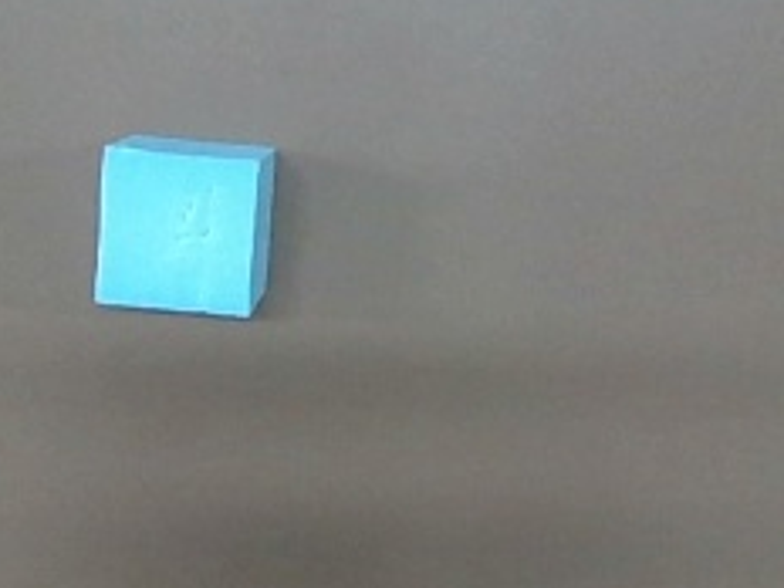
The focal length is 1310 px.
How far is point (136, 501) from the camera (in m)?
0.575
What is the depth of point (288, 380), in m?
0.563
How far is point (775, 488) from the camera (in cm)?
56.4
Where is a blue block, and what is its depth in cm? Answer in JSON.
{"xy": [180, 245], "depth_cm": 49.7}
